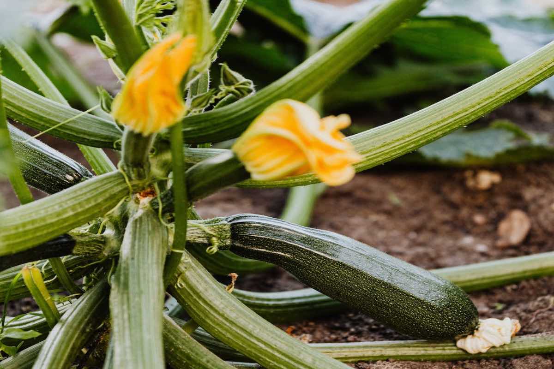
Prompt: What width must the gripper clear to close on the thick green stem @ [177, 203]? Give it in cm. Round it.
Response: 1

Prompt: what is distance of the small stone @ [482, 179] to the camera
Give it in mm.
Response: 956

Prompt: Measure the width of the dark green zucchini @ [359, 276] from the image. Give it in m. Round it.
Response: 0.04

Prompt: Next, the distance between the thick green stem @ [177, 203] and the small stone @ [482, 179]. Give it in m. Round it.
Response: 0.54

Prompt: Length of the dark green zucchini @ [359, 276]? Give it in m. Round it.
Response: 0.19

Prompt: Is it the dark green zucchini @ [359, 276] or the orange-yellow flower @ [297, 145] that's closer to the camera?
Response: orange-yellow flower

